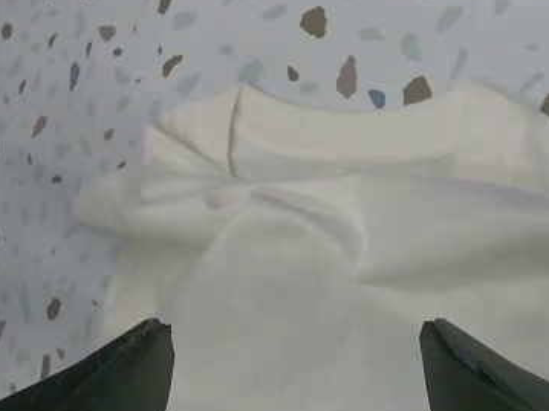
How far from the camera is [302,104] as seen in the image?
0.318m

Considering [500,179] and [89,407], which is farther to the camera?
[500,179]

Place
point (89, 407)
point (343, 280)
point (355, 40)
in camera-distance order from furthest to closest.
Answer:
point (355, 40) > point (343, 280) > point (89, 407)

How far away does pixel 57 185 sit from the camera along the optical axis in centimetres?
45.3

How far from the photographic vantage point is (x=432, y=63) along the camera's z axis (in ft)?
0.900

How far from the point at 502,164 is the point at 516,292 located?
53 mm

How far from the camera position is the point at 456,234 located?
0.227 metres

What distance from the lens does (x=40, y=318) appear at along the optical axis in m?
0.443

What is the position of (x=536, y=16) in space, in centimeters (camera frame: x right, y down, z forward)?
(10.7, -7.7, 24.8)

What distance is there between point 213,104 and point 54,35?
0.674 feet

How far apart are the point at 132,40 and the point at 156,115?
0.064 meters

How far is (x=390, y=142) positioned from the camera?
281 mm

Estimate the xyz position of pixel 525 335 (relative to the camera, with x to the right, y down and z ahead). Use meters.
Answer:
(0.099, 0.051, 0.229)

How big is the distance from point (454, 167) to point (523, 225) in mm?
45

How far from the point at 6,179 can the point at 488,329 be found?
0.409 m

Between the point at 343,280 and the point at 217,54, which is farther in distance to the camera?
the point at 217,54

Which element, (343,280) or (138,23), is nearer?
(343,280)

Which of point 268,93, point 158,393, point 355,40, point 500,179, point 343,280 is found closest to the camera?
point 158,393

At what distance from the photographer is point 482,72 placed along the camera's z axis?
10.18 inches

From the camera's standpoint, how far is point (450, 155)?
0.853 feet

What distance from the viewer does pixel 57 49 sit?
18.87 inches

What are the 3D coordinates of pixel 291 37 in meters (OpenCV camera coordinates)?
(0.009, -0.089, 0.330)

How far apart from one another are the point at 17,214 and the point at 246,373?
0.875 feet
